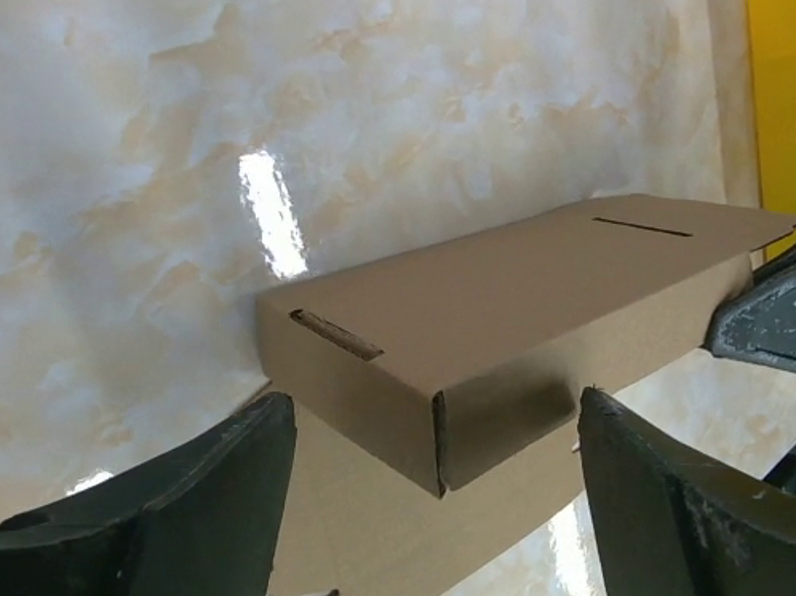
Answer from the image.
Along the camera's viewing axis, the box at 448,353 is 13.8cm out.
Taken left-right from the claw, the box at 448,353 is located 0.3cm to the right.
